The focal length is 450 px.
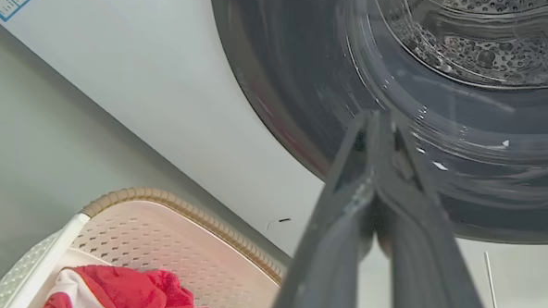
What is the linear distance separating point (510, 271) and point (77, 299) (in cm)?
155.6

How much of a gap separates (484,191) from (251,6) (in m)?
0.295

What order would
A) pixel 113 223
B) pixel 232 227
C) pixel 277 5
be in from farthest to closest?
1. pixel 232 227
2. pixel 113 223
3. pixel 277 5

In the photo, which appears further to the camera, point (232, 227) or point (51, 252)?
point (232, 227)

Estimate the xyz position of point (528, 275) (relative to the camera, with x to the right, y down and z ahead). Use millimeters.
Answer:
(1016, 500, 1688)

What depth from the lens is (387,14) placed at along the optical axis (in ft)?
1.219

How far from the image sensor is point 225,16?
14.20 inches

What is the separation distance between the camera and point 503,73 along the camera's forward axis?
39.3cm

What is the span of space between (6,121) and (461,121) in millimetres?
459

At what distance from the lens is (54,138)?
1.761 feet

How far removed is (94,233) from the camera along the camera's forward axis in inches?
18.17

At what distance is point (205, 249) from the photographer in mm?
480

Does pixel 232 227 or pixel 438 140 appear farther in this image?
pixel 232 227

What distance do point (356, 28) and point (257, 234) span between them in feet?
1.229

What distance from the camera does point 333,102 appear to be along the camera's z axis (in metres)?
0.405

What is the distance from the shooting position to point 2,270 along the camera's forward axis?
18.28 inches

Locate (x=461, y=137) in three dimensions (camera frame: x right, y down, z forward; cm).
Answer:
(19.0, -1.6, 43.3)
